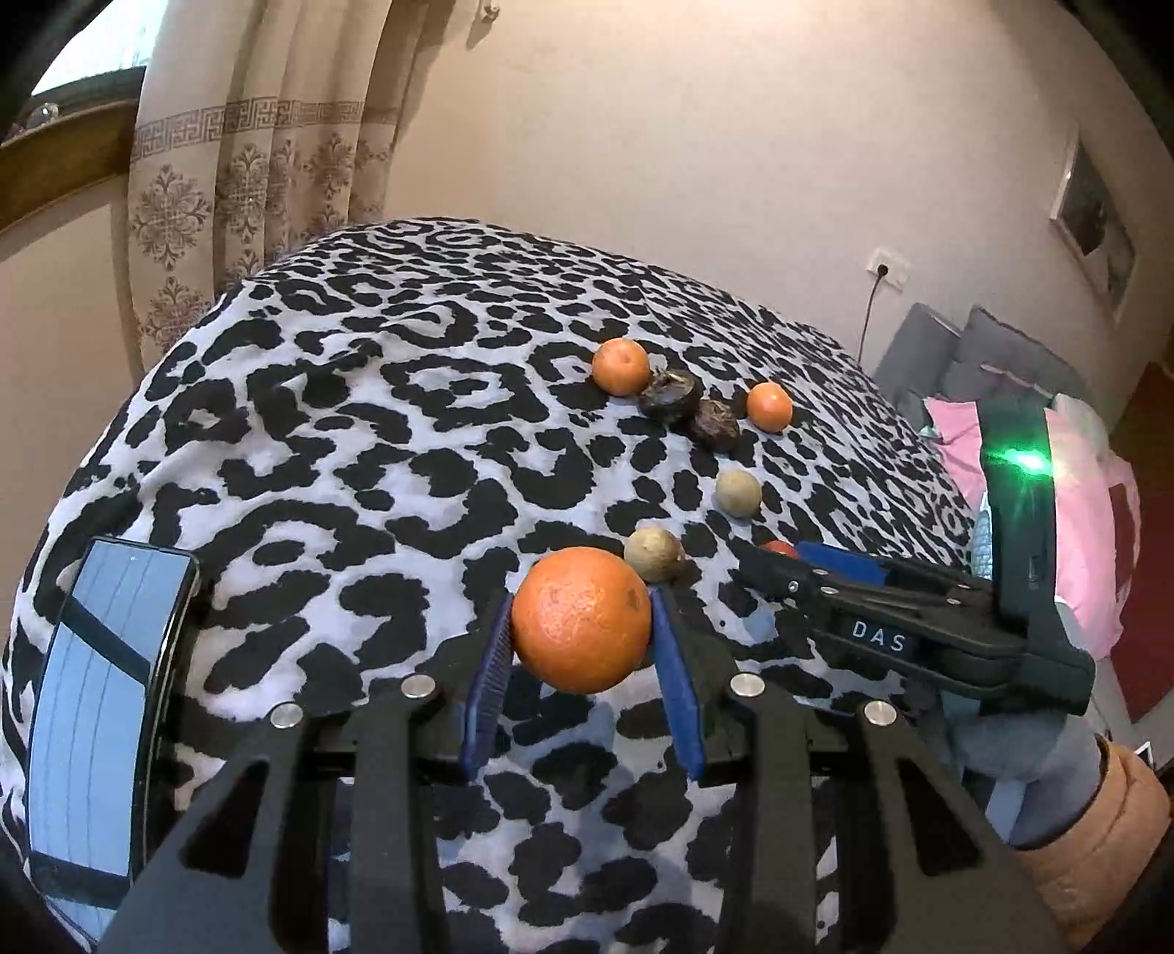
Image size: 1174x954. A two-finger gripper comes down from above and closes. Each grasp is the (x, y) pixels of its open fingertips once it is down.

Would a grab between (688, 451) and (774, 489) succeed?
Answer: No

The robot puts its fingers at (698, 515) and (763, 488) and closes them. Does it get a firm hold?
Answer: Yes

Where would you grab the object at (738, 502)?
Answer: [[685, 484], [777, 522]]

